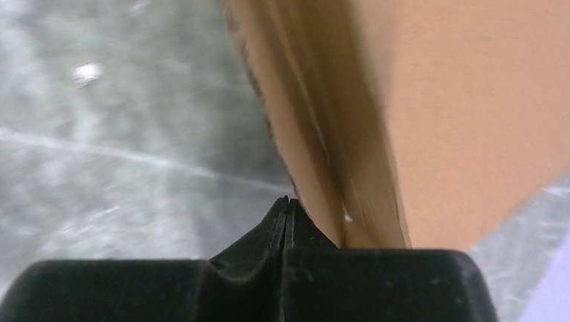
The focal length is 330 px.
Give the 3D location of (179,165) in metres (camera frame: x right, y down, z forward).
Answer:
(-0.045, 0.002, 0.142)

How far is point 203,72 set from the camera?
13.0cm

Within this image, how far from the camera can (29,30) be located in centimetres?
10.4

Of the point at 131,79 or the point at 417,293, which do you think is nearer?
the point at 417,293

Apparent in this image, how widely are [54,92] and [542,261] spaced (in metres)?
0.526

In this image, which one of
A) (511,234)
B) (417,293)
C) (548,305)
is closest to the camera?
(417,293)

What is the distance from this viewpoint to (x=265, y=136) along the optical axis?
15.4 centimetres

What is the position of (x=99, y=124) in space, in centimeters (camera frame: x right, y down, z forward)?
(-6.8, -1.3, 12.3)

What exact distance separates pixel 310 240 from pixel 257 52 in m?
0.079

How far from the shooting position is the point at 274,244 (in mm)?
90

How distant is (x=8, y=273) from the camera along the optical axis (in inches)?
5.20

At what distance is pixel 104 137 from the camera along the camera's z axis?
126 millimetres

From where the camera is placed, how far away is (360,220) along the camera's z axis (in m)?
0.156

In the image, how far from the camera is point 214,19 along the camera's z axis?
0.406ft

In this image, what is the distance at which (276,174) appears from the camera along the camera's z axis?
0.543 feet

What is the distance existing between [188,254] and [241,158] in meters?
0.056

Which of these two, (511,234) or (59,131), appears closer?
(59,131)

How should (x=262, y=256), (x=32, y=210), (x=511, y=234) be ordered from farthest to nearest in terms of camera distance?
1. (x=511, y=234)
2. (x=32, y=210)
3. (x=262, y=256)

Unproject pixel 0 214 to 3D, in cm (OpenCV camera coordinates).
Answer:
(-10.3, 1.9, 12.2)

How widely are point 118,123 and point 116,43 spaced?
0.029 metres

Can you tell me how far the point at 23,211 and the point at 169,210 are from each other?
51 millimetres

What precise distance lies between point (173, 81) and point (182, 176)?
1.64 inches

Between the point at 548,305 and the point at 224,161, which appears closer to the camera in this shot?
the point at 224,161
